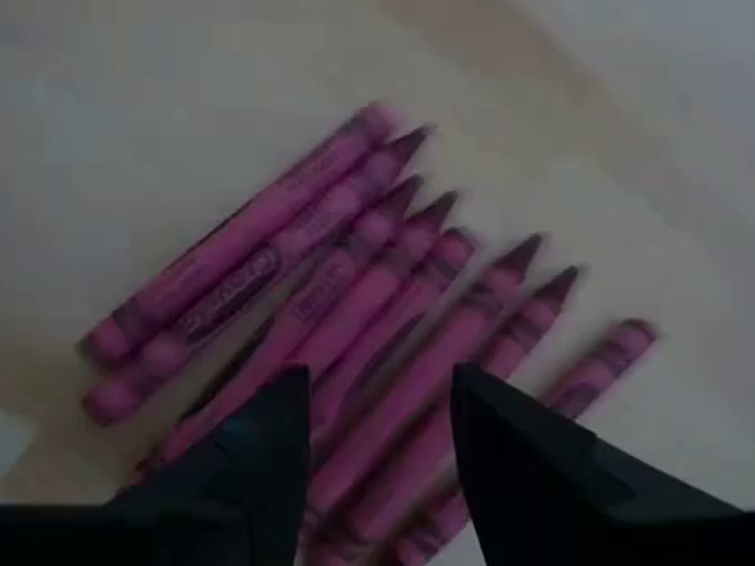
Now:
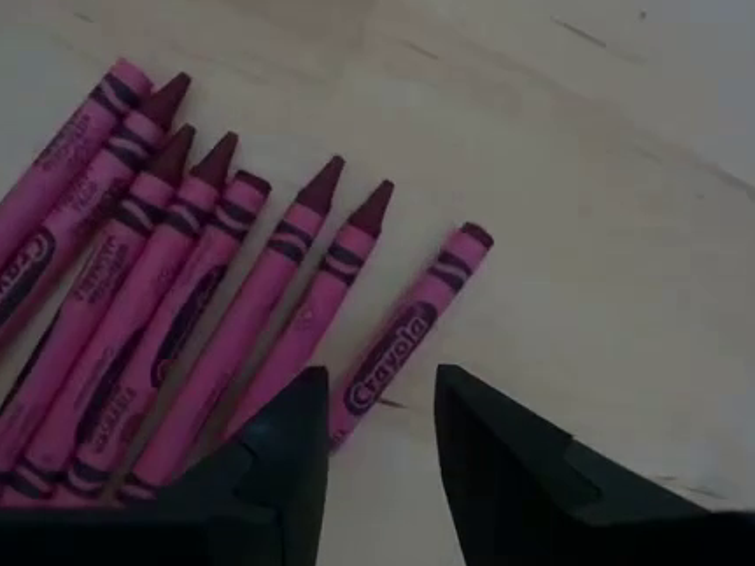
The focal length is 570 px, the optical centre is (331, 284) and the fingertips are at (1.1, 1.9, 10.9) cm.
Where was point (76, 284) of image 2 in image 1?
[293, 303]
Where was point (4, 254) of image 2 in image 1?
[232, 261]
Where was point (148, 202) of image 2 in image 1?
[370, 240]
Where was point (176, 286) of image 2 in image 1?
[381, 324]
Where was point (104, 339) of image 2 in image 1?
[305, 357]
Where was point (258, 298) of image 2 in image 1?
[449, 350]
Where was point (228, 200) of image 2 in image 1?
[438, 253]
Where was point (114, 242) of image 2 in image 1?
[339, 270]
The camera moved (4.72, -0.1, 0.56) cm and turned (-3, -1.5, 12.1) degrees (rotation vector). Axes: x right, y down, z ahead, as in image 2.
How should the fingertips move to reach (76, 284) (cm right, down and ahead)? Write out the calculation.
Match in image 1: (293, 303)
Lens distortion: small
Without the rotation = (293, 303) rotated by (3, 1.5, -12.1) degrees = (310, 279)
Disparity in x = 310 - 76 = 234 px
Pixels from centre = 310 - 331 = -21 px
Depth = (focal length · move right - pixels from centre · move ahead) / disparity = (570 · 4.72 - (-21) · 0.56) / 234 = (2690.4 - (-11.76)) / 234 = 2702.16 / 234 = 11.5 cm
Right of the camera = (x - centre x) · depth / focal length = (76 - 331) · 11.5 / 570 = -5.1 cm
Down from the camera = (y - centre y) · depth / focal length = (284 - 284) · 11.5 / 570 = 0.0 cm
Offset = (right, down, depth) - fingertips = (-5.1, 0.0, 11.5) - (1.1, 1.9, 10.9) = (-6.2, -1.9, 0.6) cm
Is that point where the fingertips would close? no
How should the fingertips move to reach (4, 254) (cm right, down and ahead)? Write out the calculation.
Match in image 1: (232, 261)
Lens distortion: small
Without the rotation = (232, 261) rotated by (3, 1.5, -12.1) degrees = (241, 251)
Disparity in x = 241 - 4 = 237 px
Pixels from centre = 241 - 331 = -90 px
Depth = (focal length · move right - pixels from centre · move ahead) / disparity = (570 · 4.72 - (-90) · 0.56) / 237 = (2690.4 - (-50.4)) / 237 = 2740.8 / 237 = 11.6 cm
Right of the camera = (x - centre x) · depth / focal length = (4 - 331) · 11.6 / 570 = -6.7 cm
Down from the camera = (y - centre y) · depth / focal length = (254 - 284) · 11.6 / 570 = -0.6 cm
Offset = (right, down, depth) - fingertips = (-6.7, -0.6, 11.6) - (1.1, 1.9, 10.9) = (-7.8, -2.5, 0.7) cm
Is that point where the fingertips would close? no
